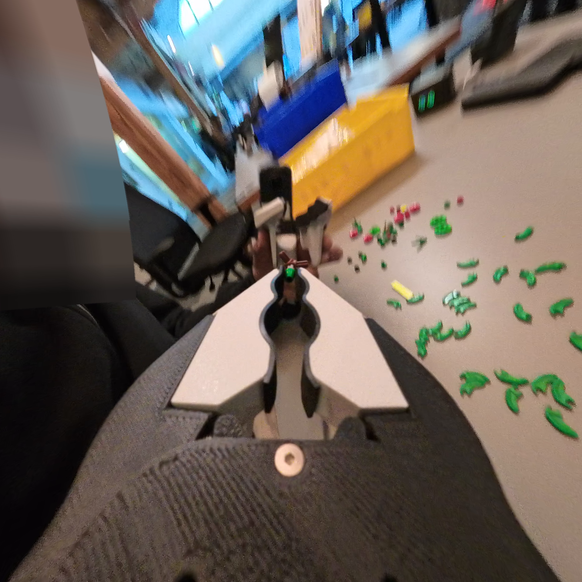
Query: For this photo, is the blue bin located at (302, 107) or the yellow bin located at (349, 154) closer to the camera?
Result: the yellow bin
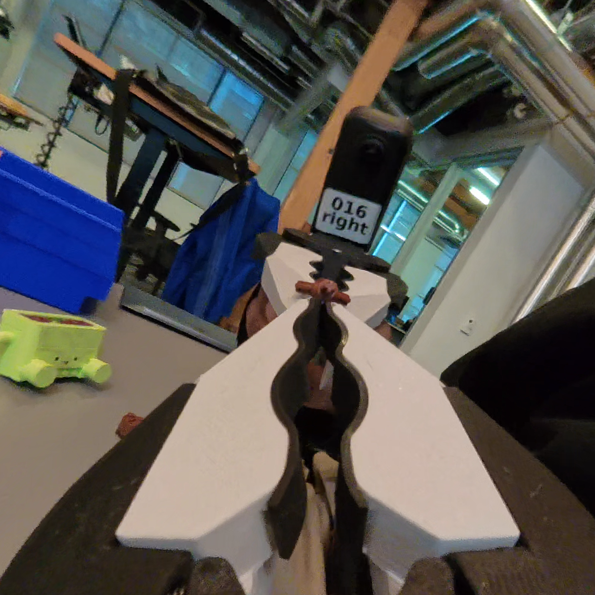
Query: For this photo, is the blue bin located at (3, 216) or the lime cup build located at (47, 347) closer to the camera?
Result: the lime cup build
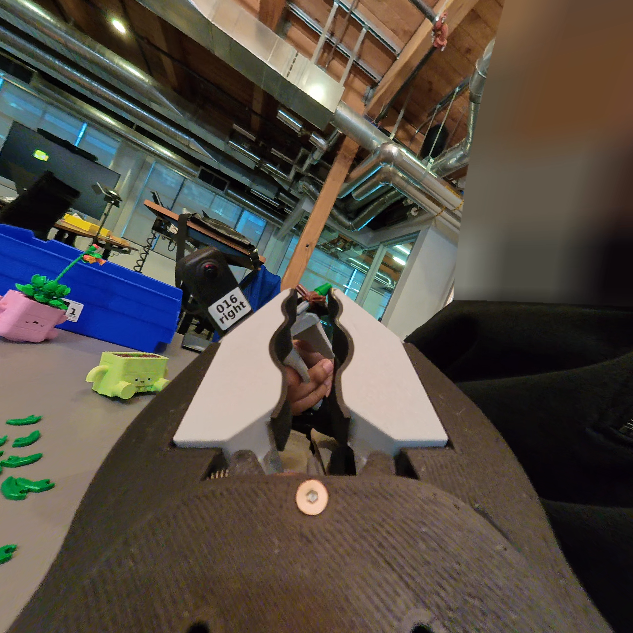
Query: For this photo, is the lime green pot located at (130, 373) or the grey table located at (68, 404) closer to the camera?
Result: the grey table
